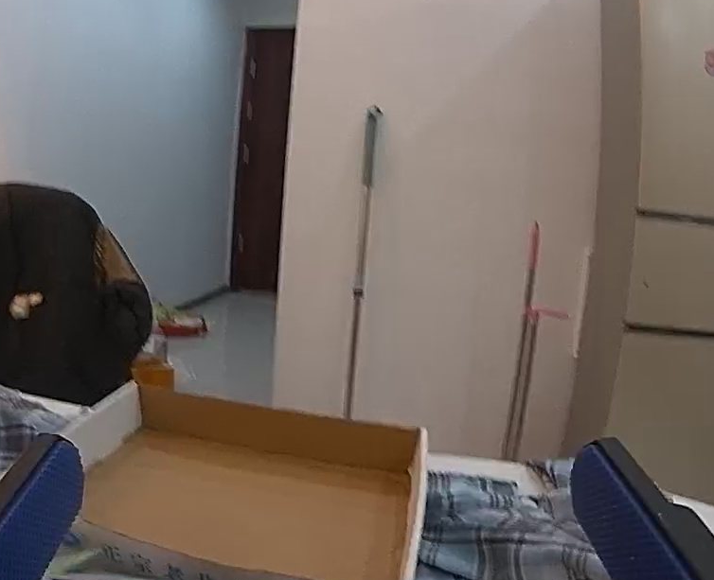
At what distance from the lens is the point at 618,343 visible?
1.230 meters

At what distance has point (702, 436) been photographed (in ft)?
3.915

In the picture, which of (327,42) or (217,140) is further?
(217,140)

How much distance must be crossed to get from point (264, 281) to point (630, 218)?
145.82 inches

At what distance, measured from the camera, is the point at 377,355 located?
71.02 inches

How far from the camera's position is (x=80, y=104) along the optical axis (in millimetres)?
2536

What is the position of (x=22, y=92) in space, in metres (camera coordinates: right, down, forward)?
(-1.428, -0.846, 2.096)

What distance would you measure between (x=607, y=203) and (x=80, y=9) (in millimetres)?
2479

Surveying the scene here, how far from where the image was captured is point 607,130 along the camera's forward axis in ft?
4.832

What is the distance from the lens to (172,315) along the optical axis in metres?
3.480

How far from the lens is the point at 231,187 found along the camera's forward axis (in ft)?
15.030

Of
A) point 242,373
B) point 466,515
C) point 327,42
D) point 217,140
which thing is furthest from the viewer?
point 217,140

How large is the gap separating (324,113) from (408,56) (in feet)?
1.037

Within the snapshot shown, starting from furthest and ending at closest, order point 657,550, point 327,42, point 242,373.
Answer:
1. point 242,373
2. point 327,42
3. point 657,550

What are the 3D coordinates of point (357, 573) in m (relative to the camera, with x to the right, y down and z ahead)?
(0.002, 0.169, 0.317)

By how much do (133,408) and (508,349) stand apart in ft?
4.685

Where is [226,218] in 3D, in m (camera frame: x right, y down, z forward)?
(-1.048, -0.579, 4.595)

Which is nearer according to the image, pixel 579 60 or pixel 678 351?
pixel 678 351

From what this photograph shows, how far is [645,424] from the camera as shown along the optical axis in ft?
4.005

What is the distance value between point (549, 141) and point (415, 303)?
63.6 cm

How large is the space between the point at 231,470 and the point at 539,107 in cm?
151.7

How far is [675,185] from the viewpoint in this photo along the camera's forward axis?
1.126 meters

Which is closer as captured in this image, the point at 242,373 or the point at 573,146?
the point at 573,146
